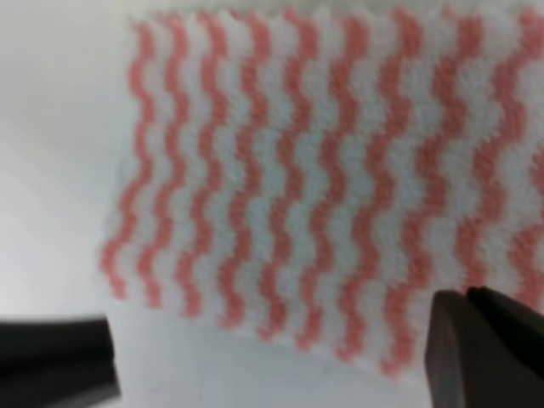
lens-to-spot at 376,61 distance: 6.1 in.
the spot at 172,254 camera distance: 7.5 in.
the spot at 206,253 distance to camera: 7.2 in.
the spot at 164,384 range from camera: 7.8 in.
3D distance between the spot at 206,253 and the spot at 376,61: 3.4 in.
